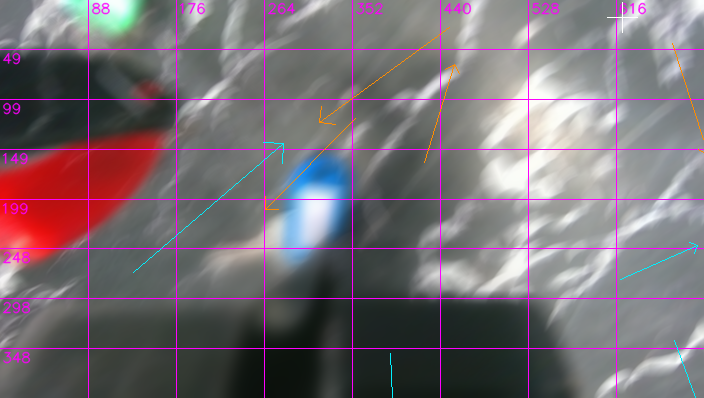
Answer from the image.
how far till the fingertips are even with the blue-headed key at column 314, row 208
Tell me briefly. The blue-headed key at column 314, row 208: 0.9 centimeters.
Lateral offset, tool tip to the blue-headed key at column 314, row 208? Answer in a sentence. That's 0.7 centimeters left.
